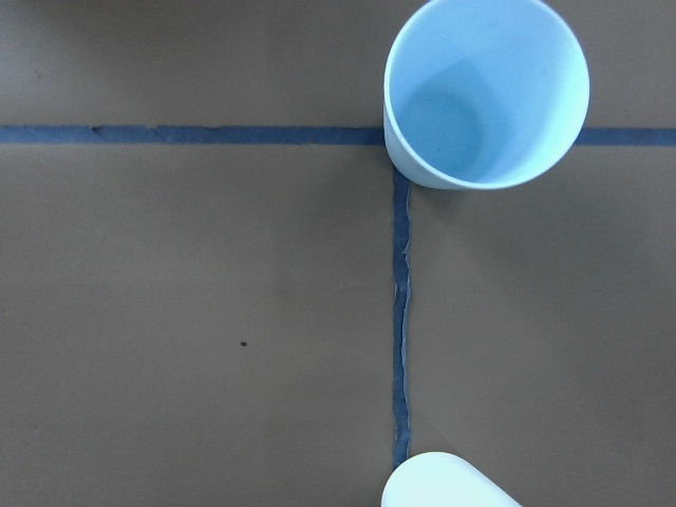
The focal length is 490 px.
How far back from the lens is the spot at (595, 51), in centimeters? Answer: around 26.3 cm
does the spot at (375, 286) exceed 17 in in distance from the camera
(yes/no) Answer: no
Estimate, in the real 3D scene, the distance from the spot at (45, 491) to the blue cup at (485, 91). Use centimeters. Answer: around 30.8 cm
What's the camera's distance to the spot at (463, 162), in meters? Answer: around 0.259 m
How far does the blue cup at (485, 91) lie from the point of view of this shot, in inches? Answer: around 9.7 in
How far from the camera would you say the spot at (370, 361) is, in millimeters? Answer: around 261 mm
